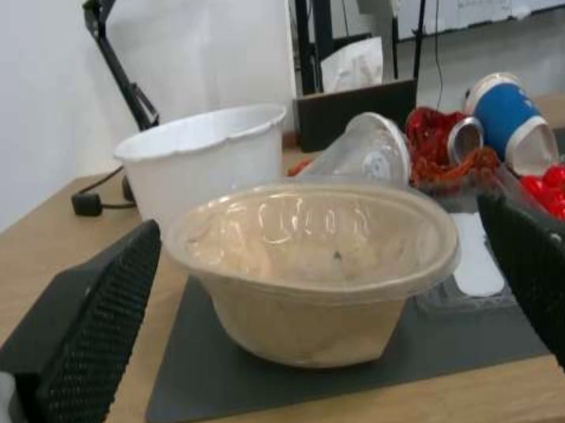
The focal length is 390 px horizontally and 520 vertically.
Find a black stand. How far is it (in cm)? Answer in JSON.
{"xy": [98, 6], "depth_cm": 65.7}
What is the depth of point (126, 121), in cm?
80.4
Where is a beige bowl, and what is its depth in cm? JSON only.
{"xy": [309, 267], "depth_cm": 30.5}
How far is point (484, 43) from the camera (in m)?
2.795
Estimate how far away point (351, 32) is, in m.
2.663
